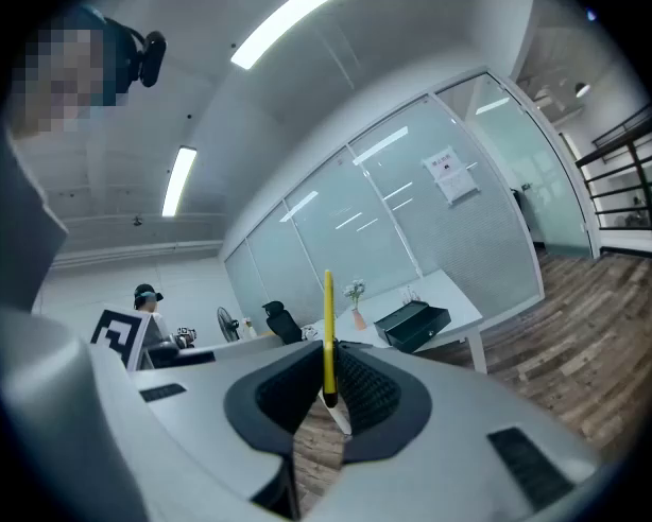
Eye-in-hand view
The scene depth at the spot at pixel 314,334 is 1.8 meters.
The z-distance from the camera to the spot at pixel 226,322 is 2.7 meters.
The spot at pixel 284,245 appears at a camera distance of 2.3 meters.
Compared with the spot at pixel 369,226, the spot at pixel 256,286 is farther from the lens by 1.2 meters.
The range from the camera to the spot at pixel 414,155 is 1.3 meters.
The spot at pixel 456,215 has a depth from the camera of 1.2 meters.
Taking depth into account, the spot at pixel 456,215 and the utility knife at 327,322 are 1.6 meters apart.
